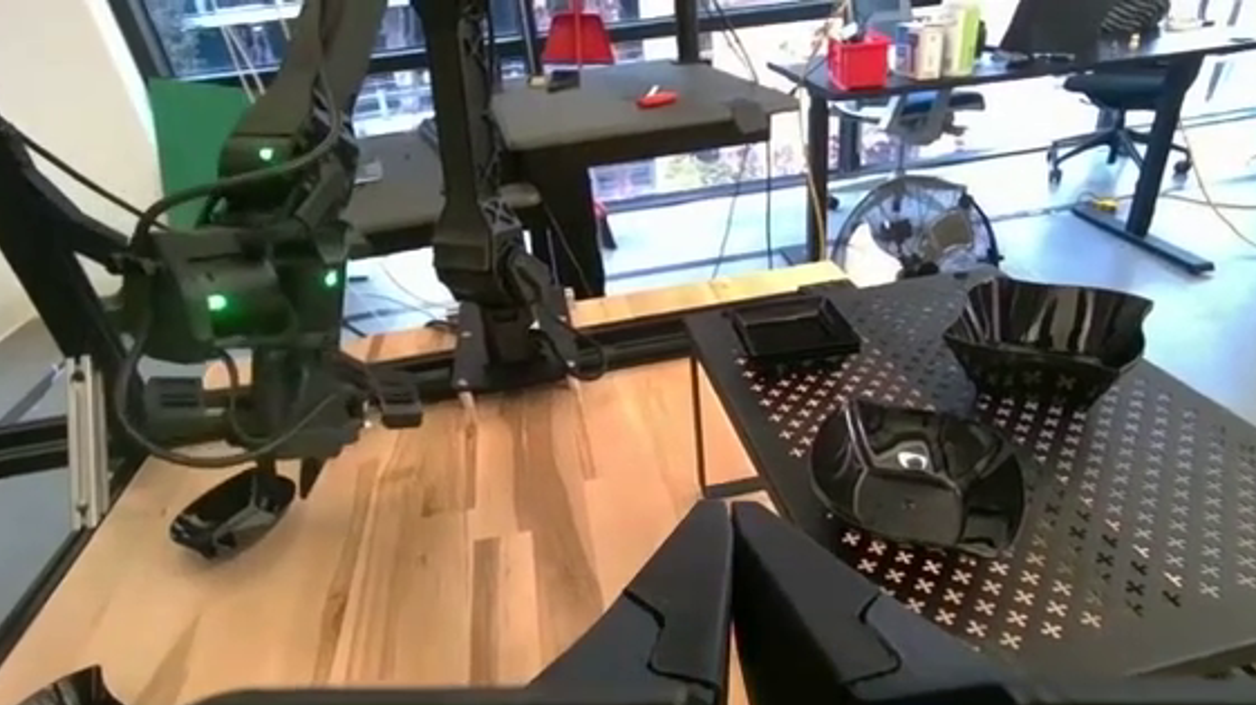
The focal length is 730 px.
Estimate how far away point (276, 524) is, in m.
0.582
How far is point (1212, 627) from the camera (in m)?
0.250
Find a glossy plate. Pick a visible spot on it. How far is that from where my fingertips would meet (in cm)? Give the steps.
Where the fingertips would meet: pixel (738, 528), depth ≈ 10.9 cm
Glossy plate: pixel (919, 480), depth ≈ 30.1 cm
Ahead = object depth - fingertip depth = 30.1 - 10.9 = 19.2 cm
Right of the fingertips ≈ 9.4 cm
Down from the fingertips ≈ 1.3 cm
Distance = sqrt(ahead^2 + right^2 + down^2) = sqrt(19.2^2 + 9.4^2 + 1.3^2) = 21.4 cm
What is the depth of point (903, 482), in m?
0.301
